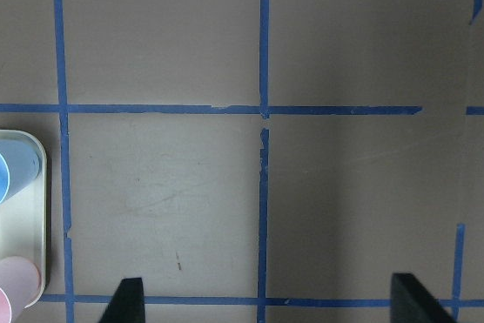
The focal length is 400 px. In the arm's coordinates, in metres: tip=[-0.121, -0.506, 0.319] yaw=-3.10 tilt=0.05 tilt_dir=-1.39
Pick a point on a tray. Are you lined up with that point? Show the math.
Tray: pixel (11, 229)
Spot straight below the gripper: (248, 168)
Gap right in the image: about -0.295 m
Gap up in the image: about -0.070 m
Image right, in the arm's axes = (cos(yaw), sin(yaw)) = (cos(-3.10), sin(-3.10)) = (-0.999, -0.042)
Image up, in the arm's axes = (-sin(yaw), cos(yaw)) = (0.042, -0.999)
Move = gap right * image right + gap up * image up = -0.295 * (-0.999, -0.042) + (-0.070) * (0.042, -0.999) = (0.292, 0.082) m
New position = tip + move = (-0.121, -0.506) + (0.292, 0.082) = (0.171, -0.424) m
Distance to move = sqrt(0.292^2 + 0.082^2) = 0.303 m
Lined up (within 0.02 m)? 0.303 >= 0.02, so no
